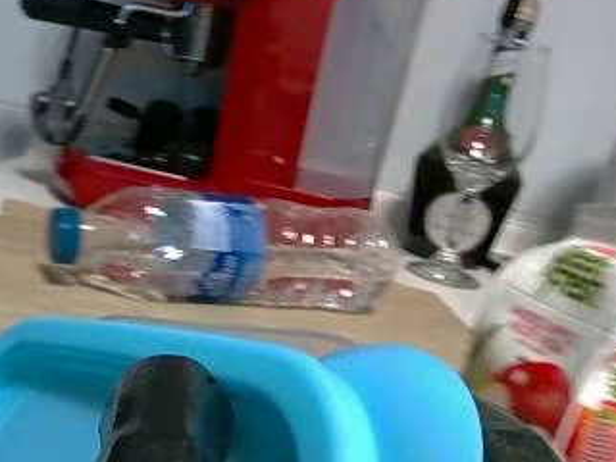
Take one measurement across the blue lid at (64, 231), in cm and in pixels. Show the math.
Actual span: about 2.8 cm
Edges: (64, 208), (64, 262)
Span in the image = 262 - 208 = 54 px
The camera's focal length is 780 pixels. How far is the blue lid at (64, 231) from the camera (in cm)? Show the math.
Distance = focal length * actual span / span in the image = 780 * 2.8 / 54 = 40.4 cm
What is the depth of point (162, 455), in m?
0.076
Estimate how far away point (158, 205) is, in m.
0.417
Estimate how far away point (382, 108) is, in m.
0.603
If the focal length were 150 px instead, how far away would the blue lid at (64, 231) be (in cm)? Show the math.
Distance = focal length * actual span / span in the image = 150 * 2.8 / 54 = 7.8 cm
